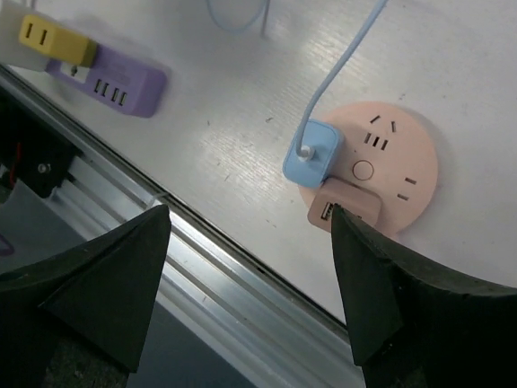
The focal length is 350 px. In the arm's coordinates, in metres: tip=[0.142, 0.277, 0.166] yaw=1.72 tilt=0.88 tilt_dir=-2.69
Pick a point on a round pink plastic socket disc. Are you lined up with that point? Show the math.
Round pink plastic socket disc: pixel (389, 173)
Going straight down, the gripper lands at: (311, 188)
Gap right in the image ≈ 0.055 m
Gap up in the image ≈ 0.012 m
Image right, in the arm's axes = (cos(yaw), sin(yaw)) = (cos(1.72), sin(1.72)) = (-0.149, 0.989)
Image up, in the arm's axes = (-sin(yaw), cos(yaw)) = (-0.989, -0.149)
Move = gap right × image right + gap up × image up = 0.055 × (-0.149, 0.989) + 0.012 × (-0.989, -0.149) = (-0.020, 0.053) m
New position = tip + move = (0.142, 0.277) + (-0.020, 0.053) = (0.122, 0.330) m
Distance to move = √((-0.020)² + 0.053²) = 0.057 m
Lined up (within 0.02 m)? 0.057 ≥ 0.02, so no
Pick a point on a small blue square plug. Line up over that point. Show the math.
Small blue square plug: pixel (315, 159)
Going straight down, the gripper lands at: (311, 188)
Gap right in the image ≈ 0.011 m
Gap up in the image ≈ 0.022 m
Image right, in the arm's axes = (cos(yaw), sin(yaw)) = (cos(1.72), sin(1.72)) = (-0.149, 0.989)
Image up, in the arm's axes = (-sin(yaw), cos(yaw)) = (-0.989, -0.149)
Move = gap right × image right + gap up × image up = 0.011 × (-0.149, 0.989) + 0.022 × (-0.989, -0.149) = (-0.023, 0.008) m
New position = tip + move = (0.142, 0.277) + (-0.023, 0.008) = (0.119, 0.285) m
Distance to move = √((-0.023)² + 0.008²) = 0.024 m
Lined up already (within 0.02 m)? 0.024 ≥ 0.02, so no
